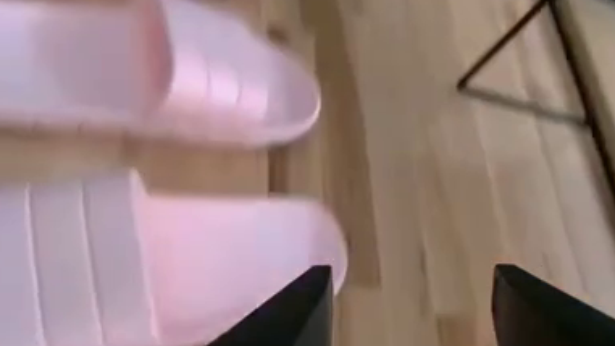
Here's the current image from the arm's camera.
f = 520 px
1. how far ahead of the gripper tips is the pink strap near 63,277 along its axis
I need it in millimeters. Roughly is fine. Answer in JSON.
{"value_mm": 122}
2. What's the lateral misalignment of the pink strap near 63,277 relative to the jaws, in millimeters? Roughly is fine. Answer in JSON. Positive means right.
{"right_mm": -157}
